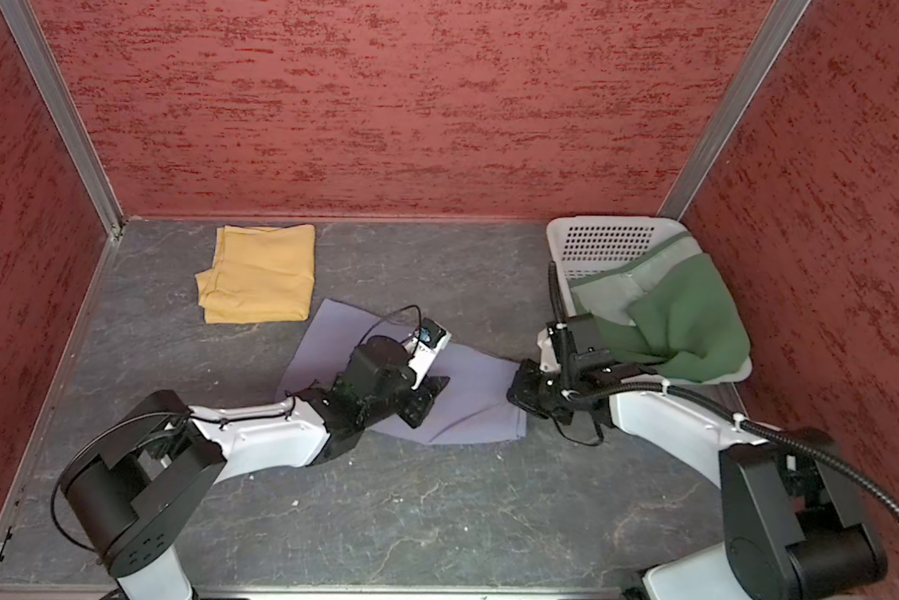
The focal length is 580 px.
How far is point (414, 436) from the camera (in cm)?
92.2
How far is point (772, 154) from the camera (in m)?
0.973
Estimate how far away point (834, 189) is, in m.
0.841
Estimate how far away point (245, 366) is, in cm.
102.1
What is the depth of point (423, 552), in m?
0.822
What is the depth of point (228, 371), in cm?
101.4
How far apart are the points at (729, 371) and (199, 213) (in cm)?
105.6
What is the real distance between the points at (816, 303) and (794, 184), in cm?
19.4
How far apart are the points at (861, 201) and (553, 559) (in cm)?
65.5
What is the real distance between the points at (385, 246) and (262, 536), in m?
0.609
